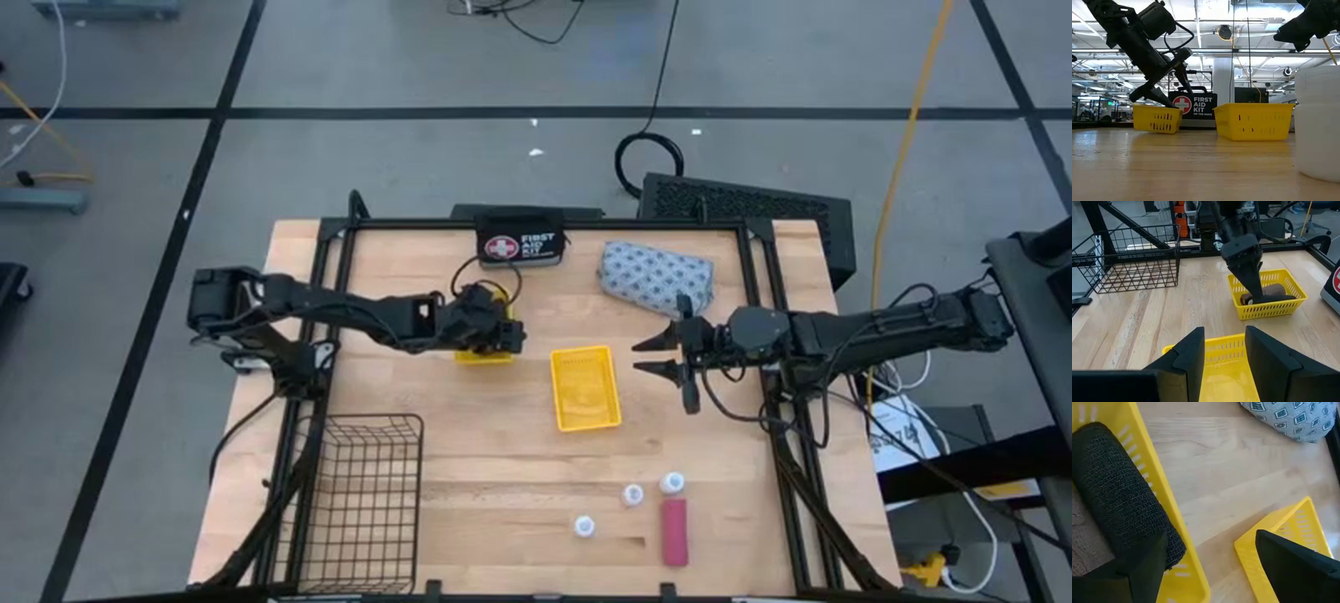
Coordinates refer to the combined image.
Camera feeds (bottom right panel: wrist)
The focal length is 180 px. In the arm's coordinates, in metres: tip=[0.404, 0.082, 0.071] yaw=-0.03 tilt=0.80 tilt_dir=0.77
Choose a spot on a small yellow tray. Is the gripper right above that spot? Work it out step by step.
Small yellow tray: at (1302, 529)
Going straight down, the gripper lands at: (1156, 537)
Offset right in the image ≈ 0.191 m
Offset up in the image ≈ 0.010 m
Image right, in the arm's axes = (cos(yaw), sin(yaw)) = (cos(-0.03), sin(-0.03)) = (1.000, -0.030)
Image up, in the arm's axes = (-sin(yaw), cos(yaw)) = (0.030, 1.000)
Move = offset right × image right + offset up × image up = 0.191 × (1.000, -0.030) + 0.010 × (0.030, 1.000) = (0.191, 0.004) m
Target = tip + move = (0.404, 0.082) + (0.191, 0.004) = (0.595, 0.086) m
Distance to move = √(0.191² + 0.004²) = 0.191 m
Lined up (within 0.02 m)? 0.191 ≥ 0.02, so no
